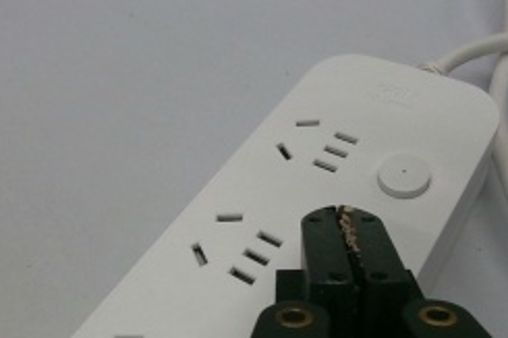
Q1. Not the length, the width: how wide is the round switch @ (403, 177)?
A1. I'd put it at 1.4cm.

